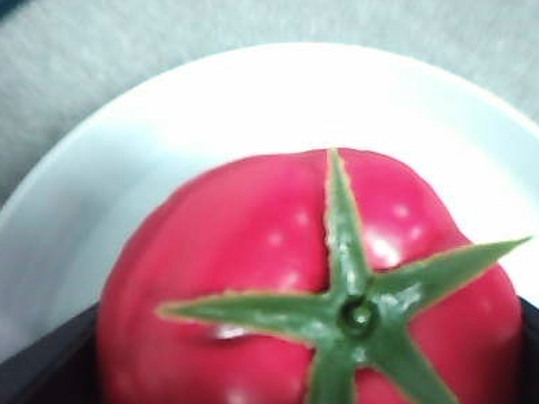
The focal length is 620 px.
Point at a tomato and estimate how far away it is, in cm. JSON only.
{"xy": [215, 403], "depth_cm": 9.8}
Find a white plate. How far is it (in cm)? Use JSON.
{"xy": [287, 97], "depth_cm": 19.9}
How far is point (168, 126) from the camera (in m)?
0.188
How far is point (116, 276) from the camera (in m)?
0.116
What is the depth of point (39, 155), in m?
0.189
